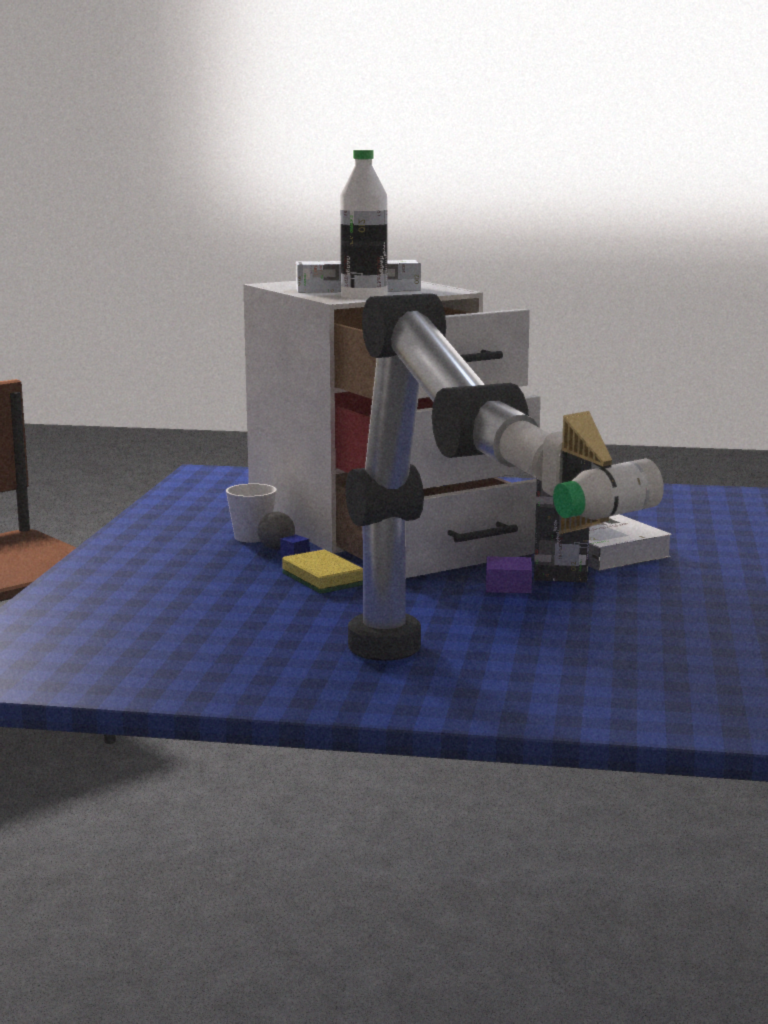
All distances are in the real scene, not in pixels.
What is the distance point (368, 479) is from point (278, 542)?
0.49 m

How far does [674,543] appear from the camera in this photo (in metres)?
2.21

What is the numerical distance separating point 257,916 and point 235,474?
0.87m

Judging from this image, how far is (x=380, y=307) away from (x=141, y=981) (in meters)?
1.53

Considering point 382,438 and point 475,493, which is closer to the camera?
point 382,438

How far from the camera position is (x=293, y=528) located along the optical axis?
85.61 inches

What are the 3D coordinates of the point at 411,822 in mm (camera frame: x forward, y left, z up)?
(3180, -60, -680)

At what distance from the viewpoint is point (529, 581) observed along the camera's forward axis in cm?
198.3

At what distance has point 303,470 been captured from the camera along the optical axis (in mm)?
2210

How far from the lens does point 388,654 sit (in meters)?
1.74

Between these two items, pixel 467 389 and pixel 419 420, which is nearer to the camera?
pixel 467 389

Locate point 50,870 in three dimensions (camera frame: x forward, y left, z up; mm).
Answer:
(2982, 685, -736)

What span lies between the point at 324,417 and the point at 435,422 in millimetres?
704

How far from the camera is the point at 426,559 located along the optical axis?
2036mm

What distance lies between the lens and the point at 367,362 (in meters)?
2.02

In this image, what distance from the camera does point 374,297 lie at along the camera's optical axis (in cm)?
160.0

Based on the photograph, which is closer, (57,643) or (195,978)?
(57,643)
